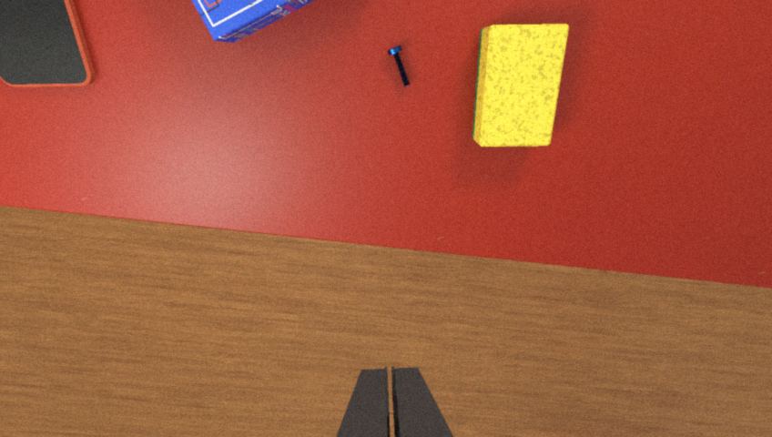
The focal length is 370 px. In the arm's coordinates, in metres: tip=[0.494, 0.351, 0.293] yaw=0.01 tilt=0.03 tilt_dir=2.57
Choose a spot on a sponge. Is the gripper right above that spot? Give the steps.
Sponge: at (518, 84)
Where the gripper would land: (384, 151)
Offset right in the image ≈ 0.103 m
Offset up in the image ≈ 0.056 m
Image right, in the arm's axes = (cos(yaw), sin(yaw)) = (cos(0.01), sin(0.01)) = (1.000, 0.010)
Image up, in the arm's axes = (-sin(yaw), cos(yaw)) = (-0.010, 1.000)
Move = offset right × image right + offset up × image up = 0.103 × (1.000, 0.010) + 0.056 × (-0.010, 1.000) = (0.102, 0.057) m
Goal = tip + move = (0.494, 0.351) + (0.102, 0.057) = (0.596, 0.408) m
Distance to move = √(0.102² + 0.057²) = 0.117 m
Lined up (within 0.02 m)? 0.117 ≥ 0.02, so no
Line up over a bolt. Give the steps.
Bolt: at (399, 64)
Where the gripper would land: (384, 151)
Offset right in the image ≈ 0.014 m
Offset up in the image ≈ 0.072 m
Image right, in the arm's axes = (cos(yaw), sin(yaw)) = (cos(0.01), sin(0.01)) = (1.000, 0.010)
Image up, in the arm's axes = (-sin(yaw), cos(yaw)) = (-0.010, 1.000)
Move = offset right × image right + offset up × image up = 0.014 × (1.000, 0.010) + 0.072 × (-0.010, 1.000) = (0.013, 0.072) m
Goal = tip + move = (0.494, 0.351) + (0.013, 0.072) = (0.507, 0.423) m
Distance to move = √(0.013² + 0.072²) = 0.073 m
Lined up to begin with (within 0.02 m)? 0.073 ≥ 0.02, so no
